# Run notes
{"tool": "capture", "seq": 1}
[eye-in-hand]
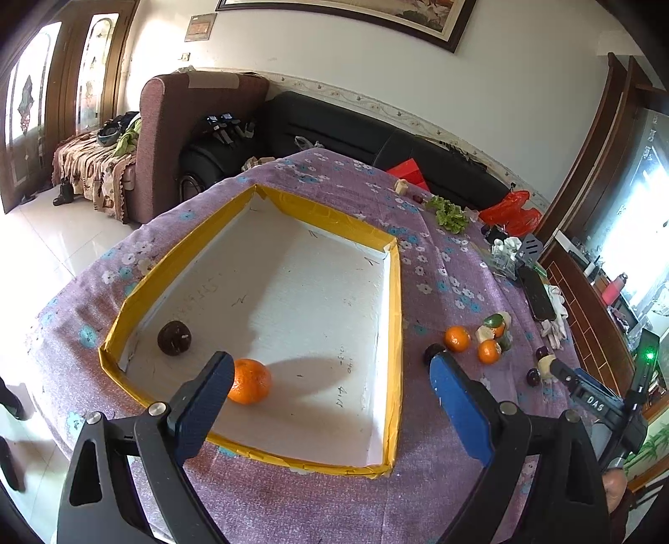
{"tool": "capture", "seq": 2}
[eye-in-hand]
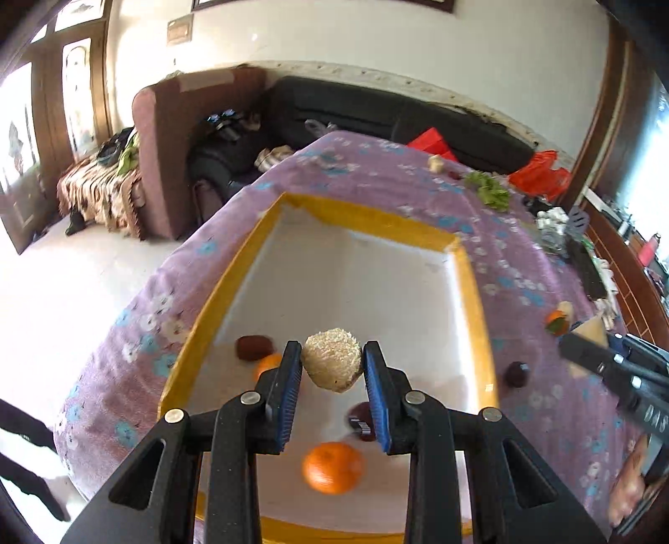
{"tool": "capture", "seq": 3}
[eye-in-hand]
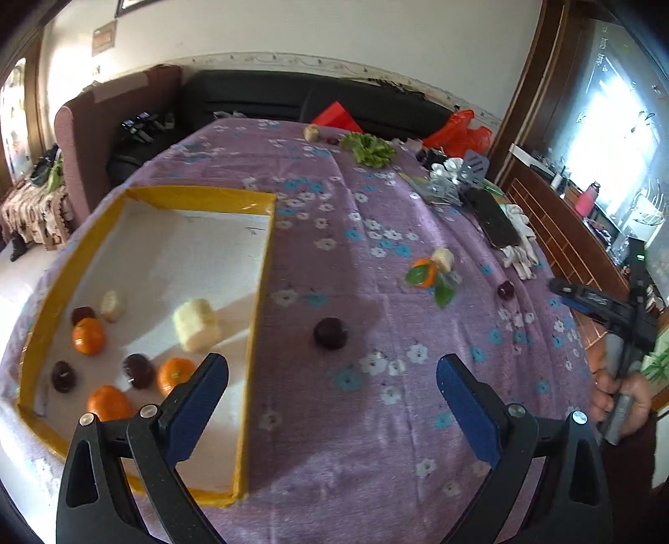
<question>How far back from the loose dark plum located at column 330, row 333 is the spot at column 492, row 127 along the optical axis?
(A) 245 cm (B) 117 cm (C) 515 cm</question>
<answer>(B)</answer>
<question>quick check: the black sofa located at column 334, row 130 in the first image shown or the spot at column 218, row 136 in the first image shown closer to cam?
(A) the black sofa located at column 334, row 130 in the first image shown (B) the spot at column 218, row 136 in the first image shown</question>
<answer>(B)</answer>
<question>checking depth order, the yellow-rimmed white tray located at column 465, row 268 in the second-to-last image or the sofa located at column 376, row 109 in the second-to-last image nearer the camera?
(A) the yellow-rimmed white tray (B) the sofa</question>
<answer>(A)</answer>
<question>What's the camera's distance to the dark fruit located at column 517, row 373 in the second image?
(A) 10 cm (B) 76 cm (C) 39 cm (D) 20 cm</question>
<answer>(D)</answer>
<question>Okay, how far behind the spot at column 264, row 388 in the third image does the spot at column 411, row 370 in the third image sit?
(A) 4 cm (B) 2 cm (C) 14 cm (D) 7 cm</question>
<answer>(A)</answer>
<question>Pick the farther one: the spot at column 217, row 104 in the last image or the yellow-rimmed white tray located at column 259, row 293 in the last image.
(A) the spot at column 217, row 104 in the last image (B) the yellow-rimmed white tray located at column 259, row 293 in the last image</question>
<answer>(A)</answer>
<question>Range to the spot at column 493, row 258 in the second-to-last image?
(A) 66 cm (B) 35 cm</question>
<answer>(B)</answer>
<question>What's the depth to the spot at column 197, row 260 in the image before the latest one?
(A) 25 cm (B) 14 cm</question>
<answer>(A)</answer>
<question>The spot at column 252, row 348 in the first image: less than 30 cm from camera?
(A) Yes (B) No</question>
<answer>(A)</answer>
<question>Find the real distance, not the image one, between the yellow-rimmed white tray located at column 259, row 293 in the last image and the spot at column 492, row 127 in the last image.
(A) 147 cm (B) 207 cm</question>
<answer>(B)</answer>
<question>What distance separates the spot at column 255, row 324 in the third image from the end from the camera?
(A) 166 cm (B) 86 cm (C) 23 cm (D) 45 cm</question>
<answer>(C)</answer>
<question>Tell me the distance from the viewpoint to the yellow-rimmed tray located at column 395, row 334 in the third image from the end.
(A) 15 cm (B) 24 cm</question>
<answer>(B)</answer>
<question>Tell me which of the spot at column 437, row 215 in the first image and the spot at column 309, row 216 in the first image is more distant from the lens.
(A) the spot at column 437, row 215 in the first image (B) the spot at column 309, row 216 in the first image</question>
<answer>(A)</answer>
